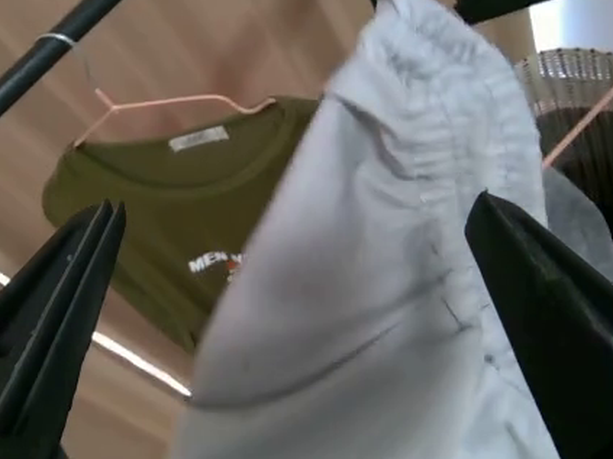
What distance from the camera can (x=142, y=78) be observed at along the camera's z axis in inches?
24.81

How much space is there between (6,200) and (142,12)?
301mm

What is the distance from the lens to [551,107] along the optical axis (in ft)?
3.256

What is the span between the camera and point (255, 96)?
76.6cm

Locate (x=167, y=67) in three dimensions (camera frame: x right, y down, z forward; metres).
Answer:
(-0.196, -0.229, 0.649)

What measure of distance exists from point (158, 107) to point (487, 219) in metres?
0.602

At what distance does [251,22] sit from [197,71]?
0.116 meters

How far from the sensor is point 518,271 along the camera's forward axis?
131 millimetres

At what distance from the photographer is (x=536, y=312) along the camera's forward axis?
127mm

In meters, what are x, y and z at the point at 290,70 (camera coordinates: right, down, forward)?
(-0.029, -0.266, 0.790)

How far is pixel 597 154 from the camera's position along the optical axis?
1.050 m

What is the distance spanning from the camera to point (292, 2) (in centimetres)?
74.8

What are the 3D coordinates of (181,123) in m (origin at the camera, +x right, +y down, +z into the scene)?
(-0.187, -0.159, 0.692)

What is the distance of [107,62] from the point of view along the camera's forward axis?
593 mm

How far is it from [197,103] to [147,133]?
0.303 feet

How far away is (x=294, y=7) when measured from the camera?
2.477ft

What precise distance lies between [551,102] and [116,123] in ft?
2.736

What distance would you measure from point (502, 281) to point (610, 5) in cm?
137.7
